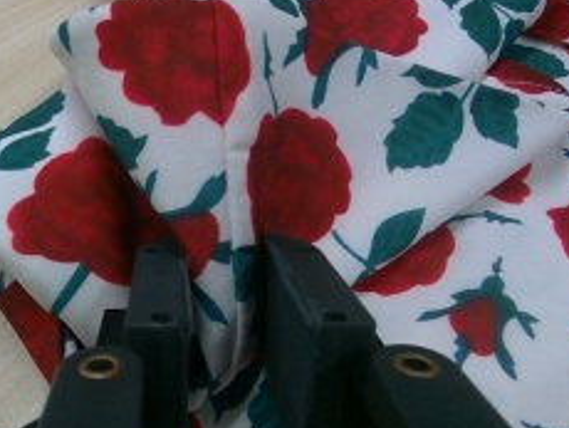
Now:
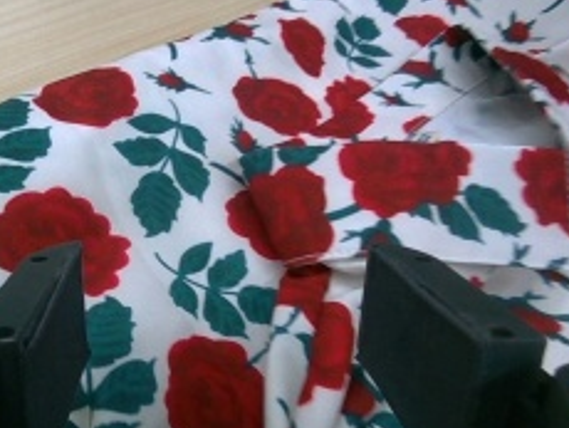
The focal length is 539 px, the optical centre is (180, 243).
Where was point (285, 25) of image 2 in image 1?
out of view
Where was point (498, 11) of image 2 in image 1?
out of view
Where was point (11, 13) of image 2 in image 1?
out of view
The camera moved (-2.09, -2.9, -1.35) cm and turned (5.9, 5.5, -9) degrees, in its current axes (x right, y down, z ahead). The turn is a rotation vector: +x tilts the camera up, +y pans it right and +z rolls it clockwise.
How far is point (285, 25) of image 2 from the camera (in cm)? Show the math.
Same point in image 1: out of view, so can't triangulate
Depth ≈ 22.8 cm
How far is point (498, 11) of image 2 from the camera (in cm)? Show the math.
Same point in image 1: out of view, so can't triangulate
Depth ≈ 26.1 cm
